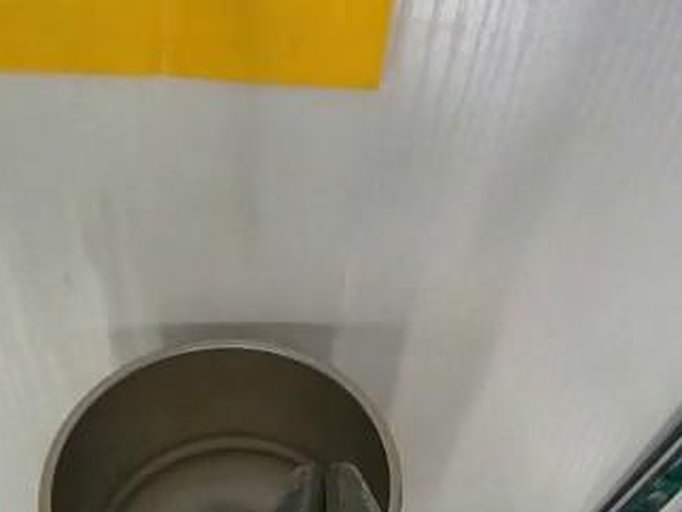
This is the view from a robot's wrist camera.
(1) Distance from camera: which is greater, the point at (528, 257) or the point at (551, 79)?
Solution: The point at (528, 257)
(2) In terms of distance from the camera, does the point at (282, 121) exceed the point at (276, 445)? (Y/N)
Solution: N
(3) From where the camera sits, does the point at (651, 231) lie nearer than the point at (672, 481)? (Y/N)
Solution: Y
